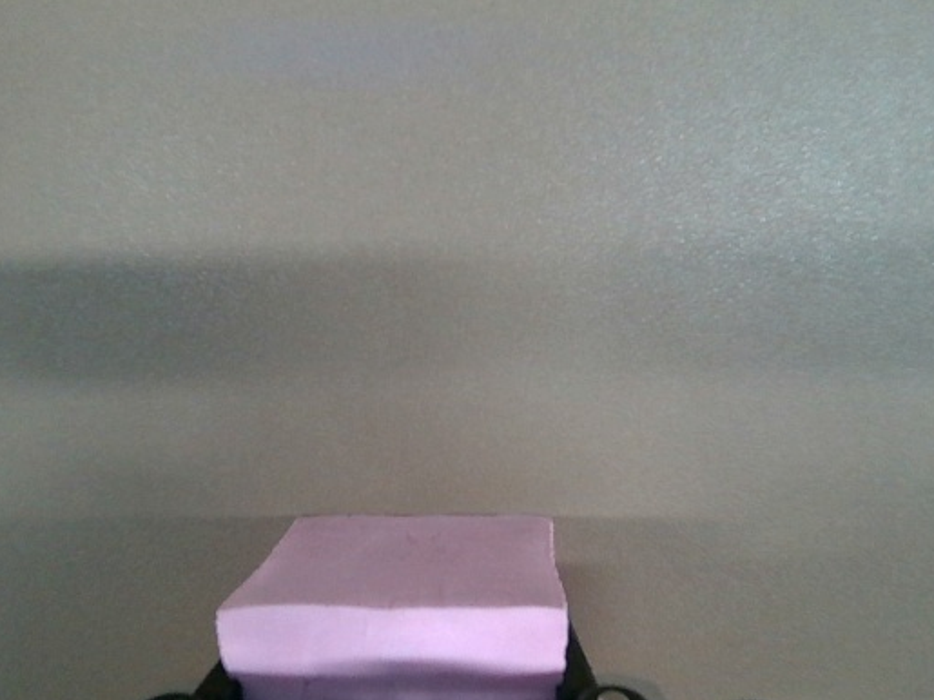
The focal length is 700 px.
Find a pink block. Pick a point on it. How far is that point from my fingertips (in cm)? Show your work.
Where the fingertips would meet: at (411, 631), depth ≈ 16.4 cm
Pink block: at (394, 644), depth ≈ 11.7 cm
Ahead = object depth − fingertip depth = 11.7 − 16.4 = -4.7 cm
Right of the fingertips ≈ 0.0 cm
Down from the fingertips ≈ -1.5 cm
Distance = √(ahead² + right² + down²) = √((-4.7)² + 0.0² + (-1.5)²) = 4.9 cm
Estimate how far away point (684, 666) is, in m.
0.178
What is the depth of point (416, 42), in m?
0.155
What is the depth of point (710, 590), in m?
0.174
